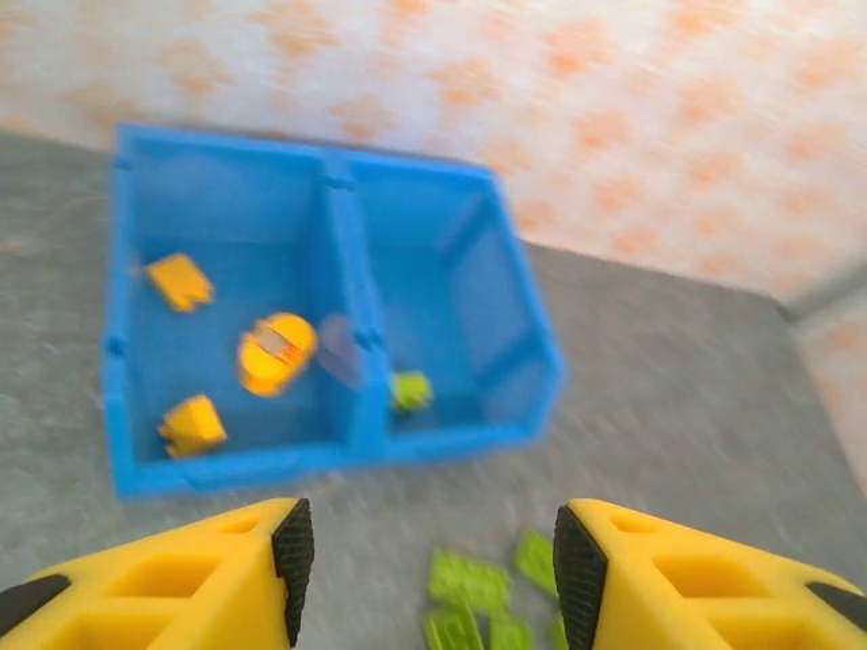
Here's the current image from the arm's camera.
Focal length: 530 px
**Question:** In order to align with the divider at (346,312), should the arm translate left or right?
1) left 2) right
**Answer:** 1)

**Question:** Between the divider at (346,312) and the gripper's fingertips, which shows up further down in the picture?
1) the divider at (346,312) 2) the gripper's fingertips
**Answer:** 2)

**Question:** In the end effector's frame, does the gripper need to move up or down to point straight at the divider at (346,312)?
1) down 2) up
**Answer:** 1)

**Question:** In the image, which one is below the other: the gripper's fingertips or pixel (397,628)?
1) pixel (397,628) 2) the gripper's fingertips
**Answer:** 1)

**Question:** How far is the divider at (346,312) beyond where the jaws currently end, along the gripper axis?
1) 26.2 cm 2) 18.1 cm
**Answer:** 1)

